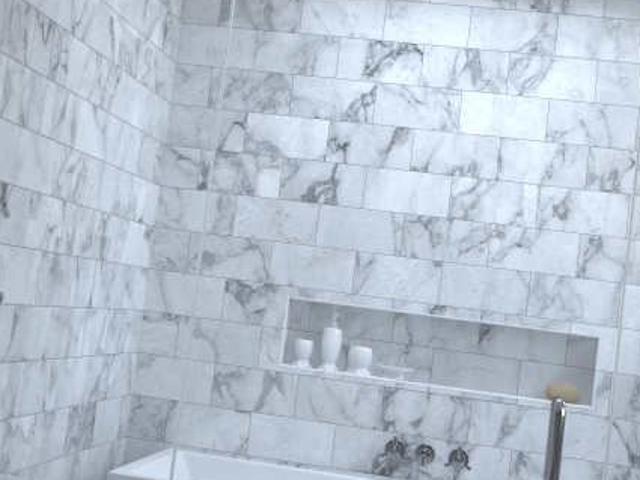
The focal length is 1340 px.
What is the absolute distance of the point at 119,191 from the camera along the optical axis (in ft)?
22.6

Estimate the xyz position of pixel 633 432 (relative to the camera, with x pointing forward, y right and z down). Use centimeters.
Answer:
(658, 150, 92)

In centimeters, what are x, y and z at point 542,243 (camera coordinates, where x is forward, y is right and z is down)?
(699, 115, 1)

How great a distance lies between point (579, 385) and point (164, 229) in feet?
7.58

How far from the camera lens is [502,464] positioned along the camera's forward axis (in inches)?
255

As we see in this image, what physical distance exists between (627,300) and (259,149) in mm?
2101

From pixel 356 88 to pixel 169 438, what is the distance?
2.22 metres

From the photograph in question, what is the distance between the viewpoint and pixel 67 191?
645 centimetres

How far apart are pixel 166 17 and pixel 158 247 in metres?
1.41

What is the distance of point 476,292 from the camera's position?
6852mm

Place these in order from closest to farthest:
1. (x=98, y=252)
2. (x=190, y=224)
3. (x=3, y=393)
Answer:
(x=3, y=393), (x=98, y=252), (x=190, y=224)

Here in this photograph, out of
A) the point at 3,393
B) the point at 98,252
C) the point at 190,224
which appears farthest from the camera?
the point at 190,224

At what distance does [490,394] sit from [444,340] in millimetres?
386

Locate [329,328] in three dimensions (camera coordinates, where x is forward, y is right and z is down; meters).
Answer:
(6.84, 0.04, 0.45)

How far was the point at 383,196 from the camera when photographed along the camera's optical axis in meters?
7.14

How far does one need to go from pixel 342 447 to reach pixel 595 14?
2934 millimetres

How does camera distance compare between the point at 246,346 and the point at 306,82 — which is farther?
the point at 306,82

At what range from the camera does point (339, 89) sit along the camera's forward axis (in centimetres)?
749

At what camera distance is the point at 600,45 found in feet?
24.8

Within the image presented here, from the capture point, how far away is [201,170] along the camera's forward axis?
7.36 m

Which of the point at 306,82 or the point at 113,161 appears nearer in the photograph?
the point at 113,161

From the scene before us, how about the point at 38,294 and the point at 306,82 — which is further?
the point at 306,82

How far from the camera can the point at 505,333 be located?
6.86 m
